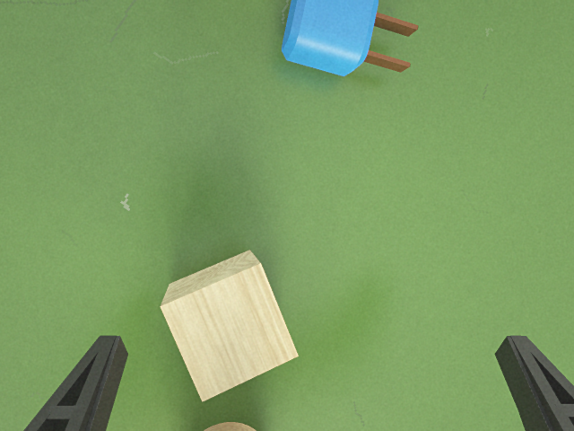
**Question:** How far do you reckon the spot at 524,197 is from the plug at 339,35?
A) 1.9 in
B) 3.9 in
**Answer:** B

**Question:** Between the cube at 227,324 and the spot at 172,30, what's closest to the camera?
A) the spot at 172,30
B) the cube at 227,324
**Answer:** B

**Question:** Compared with the plug at 339,35, is the spot at 524,197 closer to the camera?
A) Yes
B) No
**Answer:** B

**Question:** Okay, the spot at 302,37 versus the spot at 435,182: which one's closer to the camera?
A) the spot at 302,37
B) the spot at 435,182
**Answer:** A

**Question:** Let me know the depth of the spot at 213,55.
A) 5.5 in
B) 2.8 in
C) 2.0 in
D) 3.9 in
**Answer:** A

